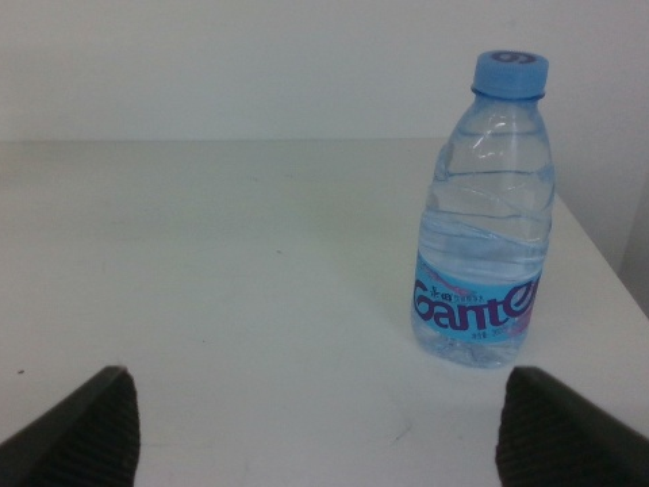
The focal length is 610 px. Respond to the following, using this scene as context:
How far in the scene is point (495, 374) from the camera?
1.143ft

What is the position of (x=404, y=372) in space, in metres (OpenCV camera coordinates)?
(0.045, 0.073, 0.348)

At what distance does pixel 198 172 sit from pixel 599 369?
0.372 m

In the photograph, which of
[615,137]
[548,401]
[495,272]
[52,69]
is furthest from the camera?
[615,137]

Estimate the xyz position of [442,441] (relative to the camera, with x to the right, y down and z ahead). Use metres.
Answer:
(0.058, 0.098, 0.307)

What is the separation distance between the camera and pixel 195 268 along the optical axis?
427 mm

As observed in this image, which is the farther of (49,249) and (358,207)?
(358,207)

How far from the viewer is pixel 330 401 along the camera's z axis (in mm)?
327

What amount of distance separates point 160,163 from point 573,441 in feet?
1.769

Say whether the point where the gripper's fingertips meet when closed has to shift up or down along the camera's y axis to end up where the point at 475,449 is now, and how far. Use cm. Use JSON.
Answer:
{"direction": "down", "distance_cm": 6.9}

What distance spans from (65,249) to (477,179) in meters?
0.306

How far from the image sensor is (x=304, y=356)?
355 mm

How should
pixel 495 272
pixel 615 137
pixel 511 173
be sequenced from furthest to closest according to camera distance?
1. pixel 615 137
2. pixel 495 272
3. pixel 511 173

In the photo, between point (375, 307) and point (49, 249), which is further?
point (49, 249)

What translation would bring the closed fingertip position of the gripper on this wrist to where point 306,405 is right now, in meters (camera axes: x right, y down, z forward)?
(-0.009, 0.054, 0.205)

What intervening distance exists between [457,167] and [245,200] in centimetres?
25.6

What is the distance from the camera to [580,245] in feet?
1.564

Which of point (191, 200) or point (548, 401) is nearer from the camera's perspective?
point (548, 401)

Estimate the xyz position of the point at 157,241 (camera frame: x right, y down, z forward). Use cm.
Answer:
(-12.6, -0.2, 45.7)

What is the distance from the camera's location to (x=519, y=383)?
111mm

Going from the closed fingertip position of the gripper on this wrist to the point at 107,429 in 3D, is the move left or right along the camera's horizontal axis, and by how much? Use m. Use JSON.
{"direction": "left", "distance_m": 0.035}

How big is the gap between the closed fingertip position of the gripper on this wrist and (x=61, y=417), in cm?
4.9

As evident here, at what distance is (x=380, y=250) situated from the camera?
0.455 meters

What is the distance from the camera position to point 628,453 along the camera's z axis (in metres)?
0.086

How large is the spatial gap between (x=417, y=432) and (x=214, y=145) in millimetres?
401

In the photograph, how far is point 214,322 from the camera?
0.378 meters

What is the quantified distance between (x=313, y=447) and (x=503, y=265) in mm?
129
